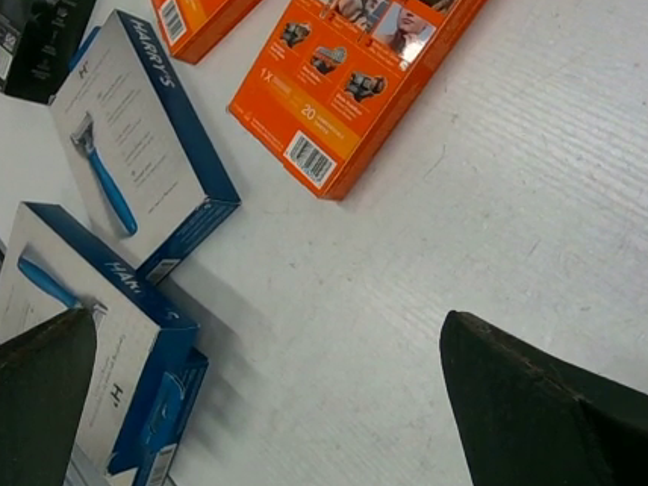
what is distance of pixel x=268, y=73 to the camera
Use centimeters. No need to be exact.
36cm.
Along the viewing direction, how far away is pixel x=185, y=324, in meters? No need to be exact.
0.37m.
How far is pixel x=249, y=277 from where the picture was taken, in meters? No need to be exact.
0.40m.
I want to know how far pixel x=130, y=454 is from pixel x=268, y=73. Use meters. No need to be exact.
0.26m.
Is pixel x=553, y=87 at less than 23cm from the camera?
No.
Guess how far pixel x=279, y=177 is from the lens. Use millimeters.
387mm.
